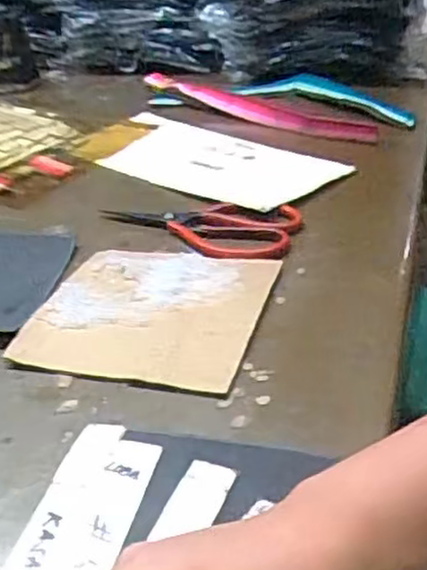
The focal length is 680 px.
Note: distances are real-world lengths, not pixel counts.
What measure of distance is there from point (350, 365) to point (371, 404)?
0.044 meters

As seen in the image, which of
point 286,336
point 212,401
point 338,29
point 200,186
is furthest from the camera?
point 338,29

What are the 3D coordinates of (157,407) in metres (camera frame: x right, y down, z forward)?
(-0.034, 0.074, 0.409)

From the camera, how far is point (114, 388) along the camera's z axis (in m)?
0.425

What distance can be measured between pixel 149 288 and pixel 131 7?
695 mm

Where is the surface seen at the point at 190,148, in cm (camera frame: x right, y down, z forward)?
(-2.7, -15.7, 78.4)

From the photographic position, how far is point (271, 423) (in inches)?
15.29

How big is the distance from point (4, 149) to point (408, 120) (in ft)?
1.530

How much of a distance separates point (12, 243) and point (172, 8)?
1.944 ft

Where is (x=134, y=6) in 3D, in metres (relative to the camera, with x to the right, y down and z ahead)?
(-0.121, -0.426, 1.057)

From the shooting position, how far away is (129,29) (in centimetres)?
107.6

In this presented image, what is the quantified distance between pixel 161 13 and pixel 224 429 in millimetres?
823

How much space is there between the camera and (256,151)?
75.6cm

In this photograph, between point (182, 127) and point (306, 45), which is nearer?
point (182, 127)

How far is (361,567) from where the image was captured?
0.797 ft

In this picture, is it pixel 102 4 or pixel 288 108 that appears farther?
pixel 102 4

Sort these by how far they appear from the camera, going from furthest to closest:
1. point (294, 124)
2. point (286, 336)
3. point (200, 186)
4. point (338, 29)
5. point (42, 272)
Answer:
point (338, 29) > point (294, 124) > point (200, 186) > point (42, 272) > point (286, 336)

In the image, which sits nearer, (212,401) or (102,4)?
(212,401)

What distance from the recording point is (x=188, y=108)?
923mm

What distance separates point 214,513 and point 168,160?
49.9 centimetres

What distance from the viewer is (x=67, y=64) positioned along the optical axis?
1.142 meters

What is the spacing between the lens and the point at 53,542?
0.324 meters

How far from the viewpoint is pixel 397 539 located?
24.9cm
